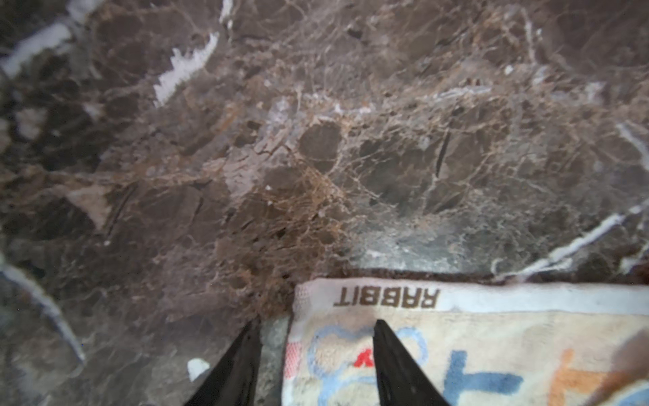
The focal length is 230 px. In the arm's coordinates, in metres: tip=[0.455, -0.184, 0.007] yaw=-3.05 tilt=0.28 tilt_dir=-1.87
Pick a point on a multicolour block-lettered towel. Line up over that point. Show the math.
Multicolour block-lettered towel: pixel (551, 344)
Where the gripper would land: (312, 326)
Offset right in the image: about 0.119 m
Offset up in the image: about -0.019 m
Image right, in the arm's axes = (cos(yaw), sin(yaw)) = (cos(-3.05), sin(-3.05)) = (-0.996, -0.091)
Image up, in the arm's axes = (-sin(yaw), cos(yaw)) = (0.091, -0.996)
Move = offset right * image right + offset up * image up = 0.119 * (-0.996, -0.091) + (-0.019) * (0.091, -0.996) = (-0.120, 0.008) m
Target = tip + move = (0.455, -0.184) + (-0.120, 0.008) = (0.335, -0.176) m
Length of the move = sqrt((-0.120)^2 + 0.008^2) = 0.120 m
Already lined up (within 0.02 m)? 0.120 >= 0.02, so no
